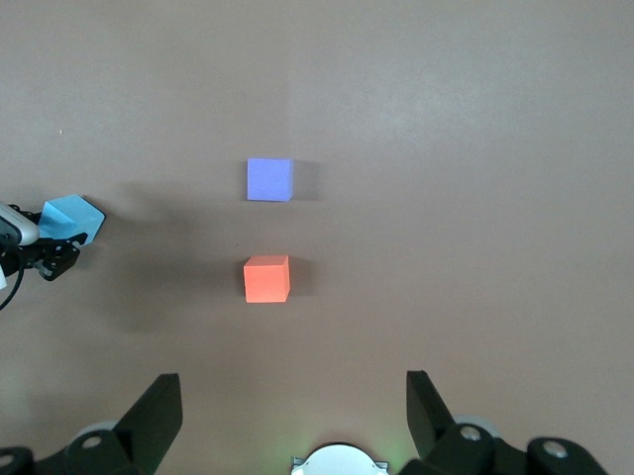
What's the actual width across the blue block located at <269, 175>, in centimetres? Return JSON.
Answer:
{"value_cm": 6.5}
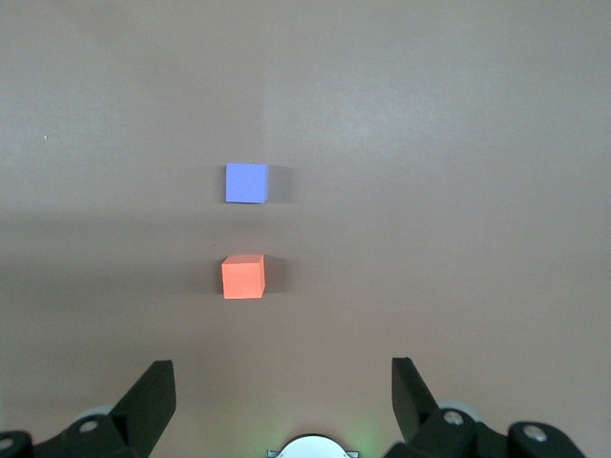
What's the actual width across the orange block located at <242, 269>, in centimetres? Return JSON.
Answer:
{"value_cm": 6.7}
